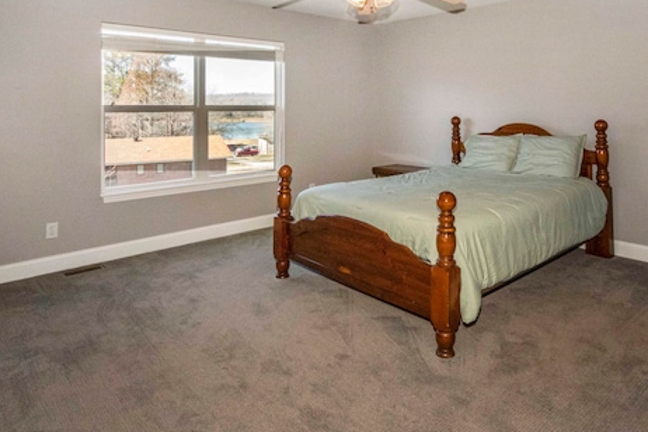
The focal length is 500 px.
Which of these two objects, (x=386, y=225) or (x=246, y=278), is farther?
(x=246, y=278)

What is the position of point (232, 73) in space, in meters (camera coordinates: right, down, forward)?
(-0.88, -1.39, 4.90)

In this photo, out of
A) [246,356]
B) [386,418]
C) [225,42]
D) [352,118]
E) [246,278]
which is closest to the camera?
[386,418]

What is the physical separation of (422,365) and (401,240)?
2.30 ft

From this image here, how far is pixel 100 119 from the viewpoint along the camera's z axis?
4.14 m

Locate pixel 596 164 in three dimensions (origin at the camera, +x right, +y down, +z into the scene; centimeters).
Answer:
(230, -43, 399)

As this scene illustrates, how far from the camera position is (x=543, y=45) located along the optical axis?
4.31 meters

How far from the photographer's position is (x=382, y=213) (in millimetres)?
2990

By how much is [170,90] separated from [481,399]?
3.70 meters

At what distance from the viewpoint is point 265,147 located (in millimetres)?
5315

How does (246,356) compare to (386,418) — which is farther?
(246,356)

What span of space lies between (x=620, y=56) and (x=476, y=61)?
1.40m

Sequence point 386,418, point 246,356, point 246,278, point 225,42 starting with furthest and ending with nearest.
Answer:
point 225,42, point 246,278, point 246,356, point 386,418

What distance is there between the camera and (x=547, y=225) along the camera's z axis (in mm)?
3161

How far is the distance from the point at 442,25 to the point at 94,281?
13.3ft

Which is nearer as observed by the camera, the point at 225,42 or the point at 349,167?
the point at 225,42

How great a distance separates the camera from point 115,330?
3008 millimetres

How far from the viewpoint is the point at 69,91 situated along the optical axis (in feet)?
13.0

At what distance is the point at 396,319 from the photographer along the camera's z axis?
3017 mm

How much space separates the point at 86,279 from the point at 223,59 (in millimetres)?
2301

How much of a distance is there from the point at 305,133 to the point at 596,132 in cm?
288

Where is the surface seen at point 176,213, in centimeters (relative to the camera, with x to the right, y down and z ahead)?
(-133, -3, 470)

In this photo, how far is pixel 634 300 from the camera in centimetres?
311
